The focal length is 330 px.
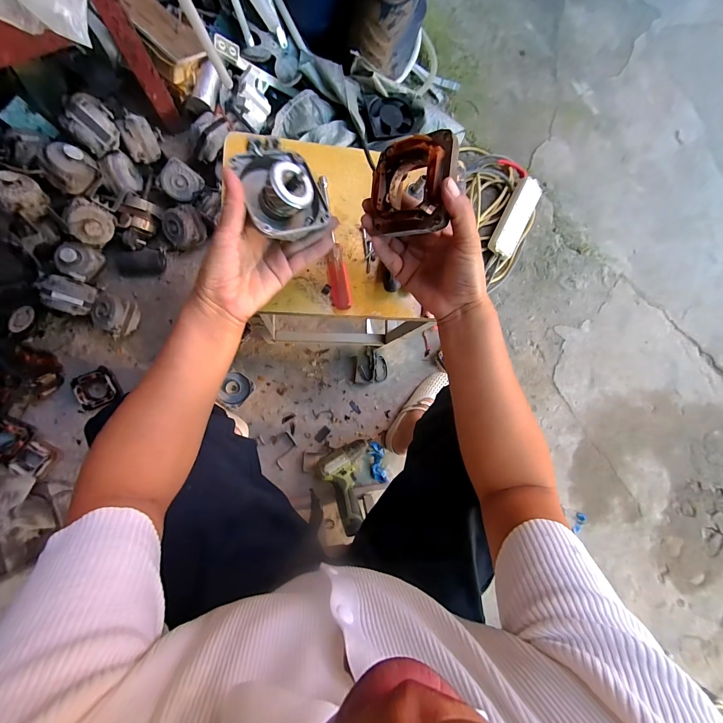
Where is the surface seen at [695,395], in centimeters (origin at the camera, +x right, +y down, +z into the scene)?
(107.9, 11.1, 105.7)

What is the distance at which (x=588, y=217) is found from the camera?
1.064 m

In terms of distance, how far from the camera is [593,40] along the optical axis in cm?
106.2

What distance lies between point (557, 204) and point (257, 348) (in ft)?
3.349

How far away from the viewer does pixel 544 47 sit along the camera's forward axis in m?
1.045

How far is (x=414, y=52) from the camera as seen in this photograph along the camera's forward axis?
91.8 cm

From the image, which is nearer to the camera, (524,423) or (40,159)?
(524,423)

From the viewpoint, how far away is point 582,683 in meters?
0.175

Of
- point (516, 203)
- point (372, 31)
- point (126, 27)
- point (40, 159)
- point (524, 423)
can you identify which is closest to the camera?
point (524, 423)

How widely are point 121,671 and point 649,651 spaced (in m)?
0.285

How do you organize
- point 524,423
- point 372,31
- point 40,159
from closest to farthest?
point 524,423
point 40,159
point 372,31

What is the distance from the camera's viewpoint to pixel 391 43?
0.765 meters

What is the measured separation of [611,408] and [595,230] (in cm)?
57.7

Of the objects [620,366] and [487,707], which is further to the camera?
[620,366]

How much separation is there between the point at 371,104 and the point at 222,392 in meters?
0.816

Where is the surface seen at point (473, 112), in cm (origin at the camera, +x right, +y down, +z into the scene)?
(34.5, -76.5, 100.5)

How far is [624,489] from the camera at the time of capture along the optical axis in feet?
3.239

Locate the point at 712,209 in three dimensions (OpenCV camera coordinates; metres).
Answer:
(1.204, -0.520, 1.123)

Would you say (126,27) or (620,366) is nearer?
(126,27)

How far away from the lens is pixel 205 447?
15.19 inches

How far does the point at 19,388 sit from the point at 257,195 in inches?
28.98

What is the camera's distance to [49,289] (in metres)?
0.658

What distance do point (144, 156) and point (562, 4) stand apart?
1.351 meters
